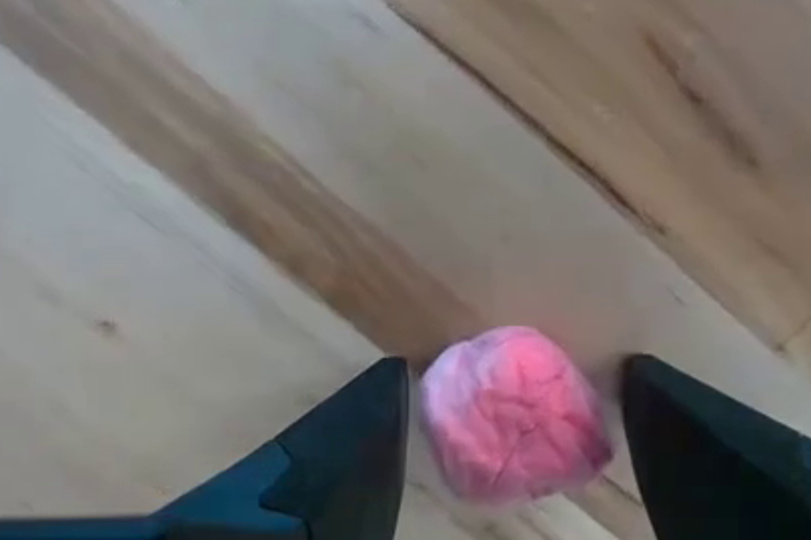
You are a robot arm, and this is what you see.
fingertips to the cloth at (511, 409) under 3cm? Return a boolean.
true

